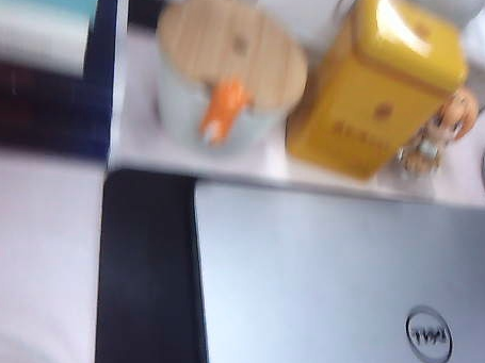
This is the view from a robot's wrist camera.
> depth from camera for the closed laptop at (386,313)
Roughly 349 mm.
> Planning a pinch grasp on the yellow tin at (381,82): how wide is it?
Roughly 94 mm.
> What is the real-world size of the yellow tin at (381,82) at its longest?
Roughly 146 mm.
